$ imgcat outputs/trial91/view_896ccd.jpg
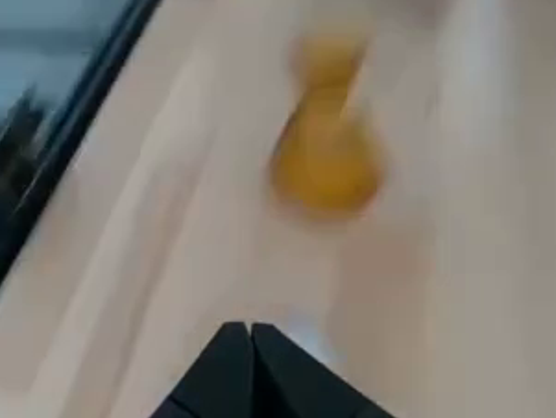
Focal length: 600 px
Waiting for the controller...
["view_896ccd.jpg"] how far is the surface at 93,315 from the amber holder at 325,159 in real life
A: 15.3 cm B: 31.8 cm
A
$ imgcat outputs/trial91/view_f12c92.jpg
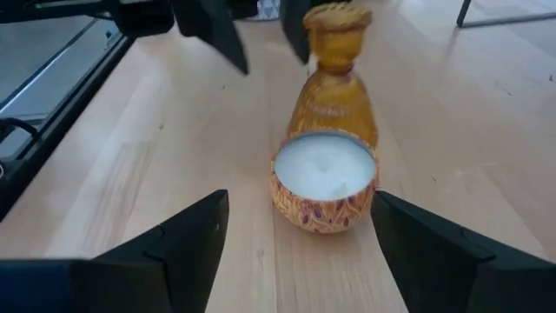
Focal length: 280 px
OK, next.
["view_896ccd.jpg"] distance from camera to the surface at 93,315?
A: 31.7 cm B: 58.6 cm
A
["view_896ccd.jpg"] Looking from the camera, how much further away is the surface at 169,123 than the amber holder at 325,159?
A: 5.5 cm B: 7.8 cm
B
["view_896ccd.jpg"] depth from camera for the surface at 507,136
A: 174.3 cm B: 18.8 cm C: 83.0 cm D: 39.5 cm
D
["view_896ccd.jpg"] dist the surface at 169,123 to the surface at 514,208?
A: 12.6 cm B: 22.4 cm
B
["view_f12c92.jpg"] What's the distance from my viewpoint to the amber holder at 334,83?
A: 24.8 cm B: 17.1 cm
B
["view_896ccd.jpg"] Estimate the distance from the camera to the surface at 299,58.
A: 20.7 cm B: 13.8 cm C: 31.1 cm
C
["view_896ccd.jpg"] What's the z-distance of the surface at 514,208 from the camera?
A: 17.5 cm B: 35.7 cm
B
